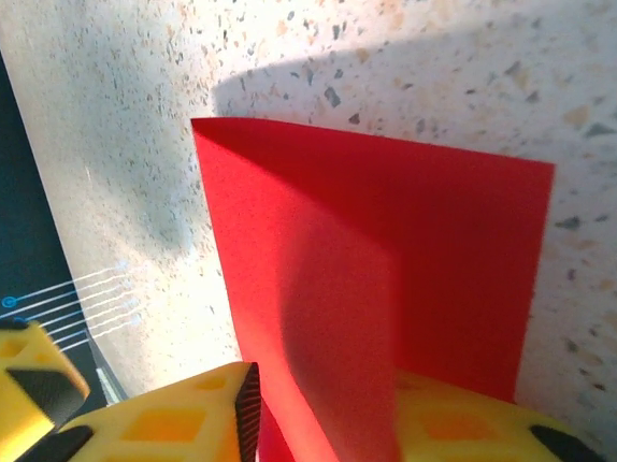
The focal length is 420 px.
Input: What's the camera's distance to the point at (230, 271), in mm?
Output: 126
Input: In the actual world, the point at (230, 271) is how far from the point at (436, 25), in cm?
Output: 8.7
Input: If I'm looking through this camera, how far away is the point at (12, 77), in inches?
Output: 19.8
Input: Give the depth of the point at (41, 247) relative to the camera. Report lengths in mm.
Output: 638
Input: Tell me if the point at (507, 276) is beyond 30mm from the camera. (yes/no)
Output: yes
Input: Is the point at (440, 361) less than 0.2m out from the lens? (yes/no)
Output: yes
